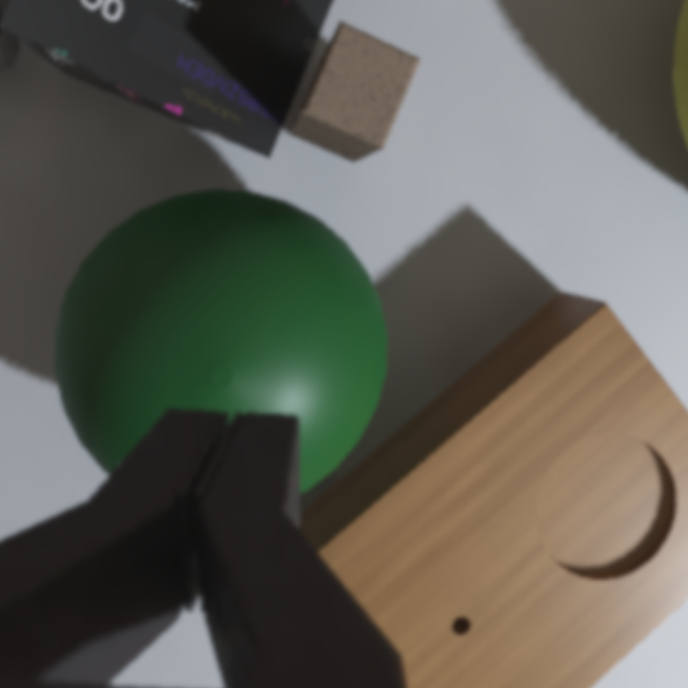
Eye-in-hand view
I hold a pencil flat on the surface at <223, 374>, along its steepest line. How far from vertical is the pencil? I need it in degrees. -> 88 deg.
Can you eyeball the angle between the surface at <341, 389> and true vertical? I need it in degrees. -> 49 deg.
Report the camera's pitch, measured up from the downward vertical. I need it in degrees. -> 10 deg.
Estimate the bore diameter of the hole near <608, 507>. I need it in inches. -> 1.4 inches.
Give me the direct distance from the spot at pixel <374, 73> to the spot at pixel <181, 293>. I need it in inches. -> 2.2 inches.
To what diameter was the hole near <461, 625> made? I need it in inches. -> 0.2 inches.
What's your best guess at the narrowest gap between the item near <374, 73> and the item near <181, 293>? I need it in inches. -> 0.6 inches.
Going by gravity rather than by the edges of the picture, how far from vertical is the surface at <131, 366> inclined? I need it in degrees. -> 63 deg.
